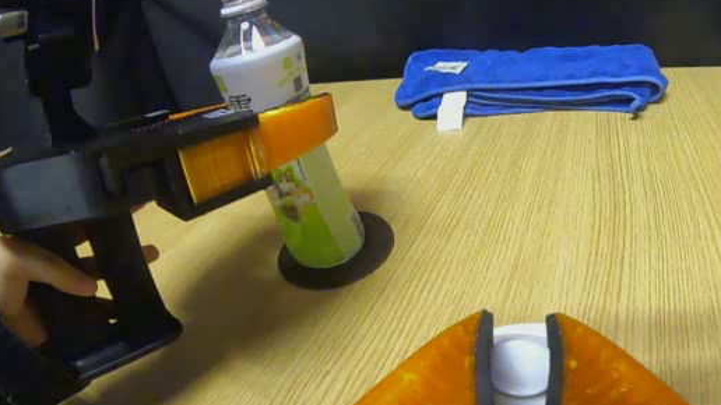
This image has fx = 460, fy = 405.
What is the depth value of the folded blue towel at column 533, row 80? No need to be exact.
roughly 47 centimeters
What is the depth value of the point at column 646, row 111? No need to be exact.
roughly 40 centimeters
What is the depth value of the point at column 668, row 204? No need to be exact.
roughly 27 centimeters
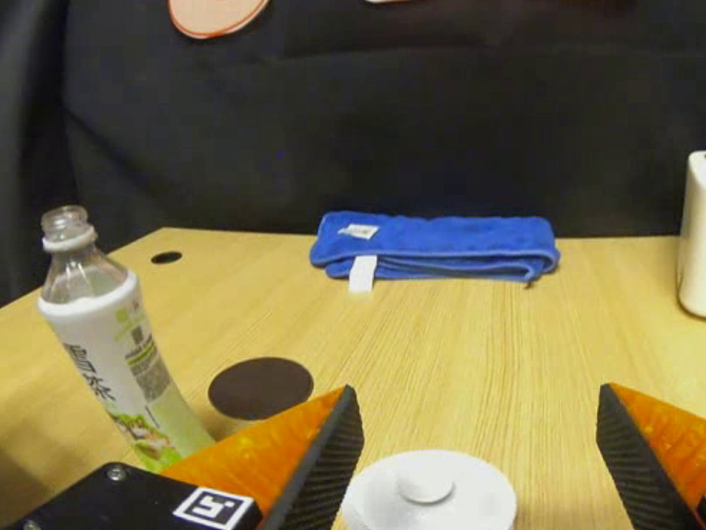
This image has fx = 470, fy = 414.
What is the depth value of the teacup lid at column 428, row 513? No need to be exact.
roughly 18 centimeters
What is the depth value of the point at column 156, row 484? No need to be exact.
roughly 9 centimeters
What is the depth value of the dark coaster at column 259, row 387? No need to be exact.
roughly 39 centimeters
